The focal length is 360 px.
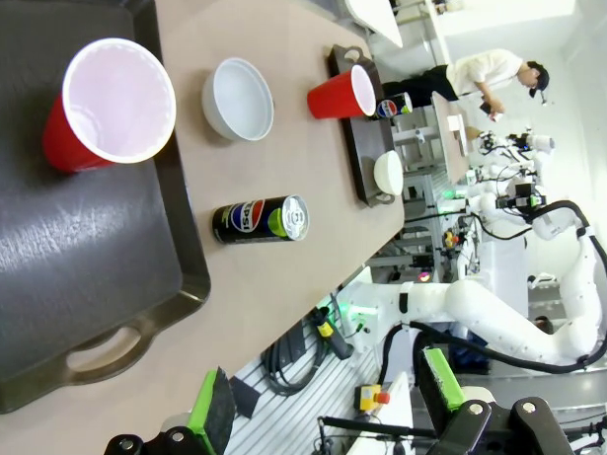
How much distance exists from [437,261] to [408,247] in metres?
0.369

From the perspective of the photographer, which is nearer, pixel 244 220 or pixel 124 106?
pixel 124 106

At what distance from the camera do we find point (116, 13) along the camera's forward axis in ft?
1.046

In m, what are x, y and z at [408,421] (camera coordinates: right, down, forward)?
(0.392, 0.730, 1.169)

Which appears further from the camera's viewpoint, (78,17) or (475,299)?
(475,299)

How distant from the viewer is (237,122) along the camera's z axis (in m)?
0.472

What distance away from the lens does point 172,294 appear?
374 millimetres

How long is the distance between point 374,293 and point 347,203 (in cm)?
34.6

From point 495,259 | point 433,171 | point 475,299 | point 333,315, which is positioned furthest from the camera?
point 433,171

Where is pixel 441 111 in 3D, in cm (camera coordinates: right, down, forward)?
(89.3, -75.6, 212.0)

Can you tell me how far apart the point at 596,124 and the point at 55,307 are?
191.24 inches

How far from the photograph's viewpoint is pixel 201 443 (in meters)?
0.085

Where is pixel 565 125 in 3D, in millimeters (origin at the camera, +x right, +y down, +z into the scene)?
(3265, -1281, 3503)

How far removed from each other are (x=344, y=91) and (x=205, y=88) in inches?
11.28

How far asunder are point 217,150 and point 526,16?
170.41 inches

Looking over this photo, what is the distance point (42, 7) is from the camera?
0.239m

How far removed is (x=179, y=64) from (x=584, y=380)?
14.785 ft

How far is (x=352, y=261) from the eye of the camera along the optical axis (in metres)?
0.764

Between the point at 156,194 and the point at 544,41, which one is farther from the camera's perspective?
the point at 544,41

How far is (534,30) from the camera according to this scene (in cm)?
313.1

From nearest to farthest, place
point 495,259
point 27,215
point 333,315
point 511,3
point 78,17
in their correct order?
1. point 27,215
2. point 78,17
3. point 333,315
4. point 495,259
5. point 511,3

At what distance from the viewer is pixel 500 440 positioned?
0.077 meters

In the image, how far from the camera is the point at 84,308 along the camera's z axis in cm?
28.4
